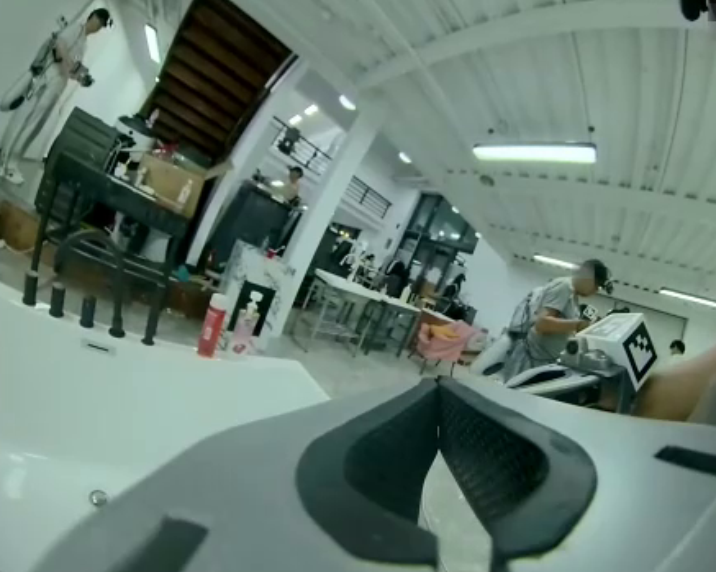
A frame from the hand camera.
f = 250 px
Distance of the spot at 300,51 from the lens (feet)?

6

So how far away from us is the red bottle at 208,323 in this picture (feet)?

3

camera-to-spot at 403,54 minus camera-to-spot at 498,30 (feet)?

2

